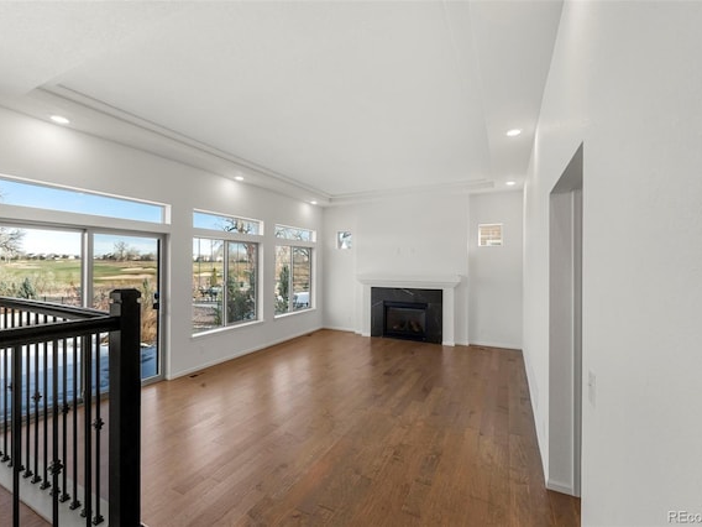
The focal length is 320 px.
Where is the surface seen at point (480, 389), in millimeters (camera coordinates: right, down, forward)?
(1630, 1581, 4083)

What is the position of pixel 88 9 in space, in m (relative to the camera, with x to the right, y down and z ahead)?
(-1.46, -1.41, 1.81)

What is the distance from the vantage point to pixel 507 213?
20.0 feet

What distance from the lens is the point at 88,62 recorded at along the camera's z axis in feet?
8.08

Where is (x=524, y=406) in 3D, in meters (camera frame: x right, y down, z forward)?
(1.94, 1.59, 3.61)

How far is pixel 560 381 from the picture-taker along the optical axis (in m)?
2.19

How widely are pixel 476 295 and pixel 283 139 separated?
4.58 m

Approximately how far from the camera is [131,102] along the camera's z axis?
10.1 feet

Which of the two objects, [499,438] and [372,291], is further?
[372,291]

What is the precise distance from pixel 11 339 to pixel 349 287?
6.60 m

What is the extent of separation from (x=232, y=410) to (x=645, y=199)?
373 centimetres

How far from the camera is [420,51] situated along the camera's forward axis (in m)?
2.32

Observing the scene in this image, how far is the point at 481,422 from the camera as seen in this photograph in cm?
322

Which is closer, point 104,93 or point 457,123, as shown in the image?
point 104,93

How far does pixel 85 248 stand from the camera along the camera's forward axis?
3.60m

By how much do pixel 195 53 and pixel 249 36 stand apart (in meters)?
0.48

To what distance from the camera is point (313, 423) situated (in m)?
3.16

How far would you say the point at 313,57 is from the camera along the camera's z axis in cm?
239

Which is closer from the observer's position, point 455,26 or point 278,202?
point 455,26

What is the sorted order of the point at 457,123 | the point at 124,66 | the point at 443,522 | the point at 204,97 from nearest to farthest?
the point at 443,522, the point at 124,66, the point at 204,97, the point at 457,123

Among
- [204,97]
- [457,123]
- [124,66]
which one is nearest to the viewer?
[124,66]

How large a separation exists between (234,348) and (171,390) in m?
1.39

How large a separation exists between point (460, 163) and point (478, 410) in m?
3.41
